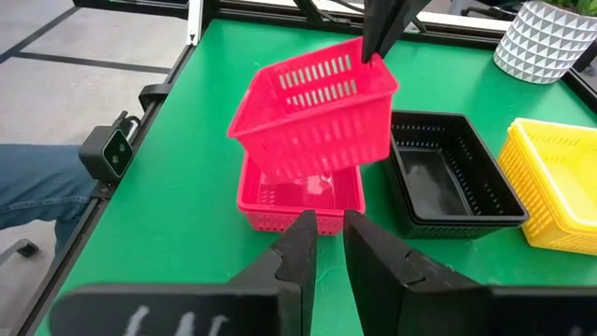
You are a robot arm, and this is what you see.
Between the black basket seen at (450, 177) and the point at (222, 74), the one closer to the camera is the black basket seen at (450, 177).
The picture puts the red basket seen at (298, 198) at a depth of 33.7 centimetres.
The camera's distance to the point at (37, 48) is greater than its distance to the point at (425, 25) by 141.1 centimetres.
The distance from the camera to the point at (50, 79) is 184.0 centimetres.
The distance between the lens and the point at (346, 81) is 27.8 centimetres.
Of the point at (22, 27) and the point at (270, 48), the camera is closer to the point at (270, 48).
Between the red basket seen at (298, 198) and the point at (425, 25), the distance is 54.5 centimetres.
